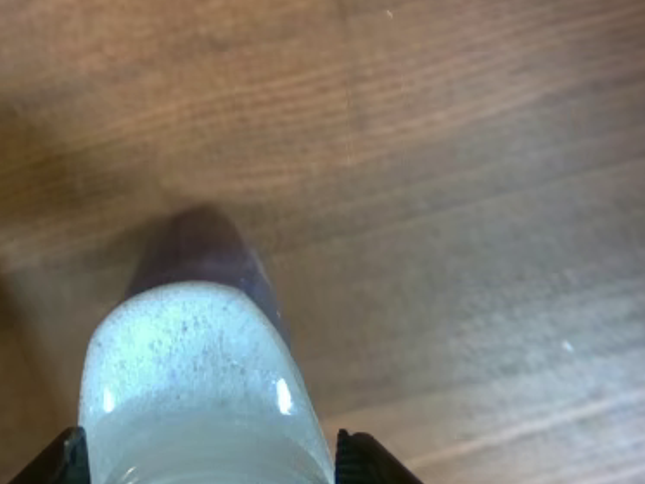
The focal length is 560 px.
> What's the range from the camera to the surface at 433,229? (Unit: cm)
21.4 cm
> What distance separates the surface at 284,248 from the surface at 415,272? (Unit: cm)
5.0 cm
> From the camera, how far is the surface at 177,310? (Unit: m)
0.094 m
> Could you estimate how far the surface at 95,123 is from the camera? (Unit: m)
0.183 m
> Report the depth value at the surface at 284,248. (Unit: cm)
20.4 cm
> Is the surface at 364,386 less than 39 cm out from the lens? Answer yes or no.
yes
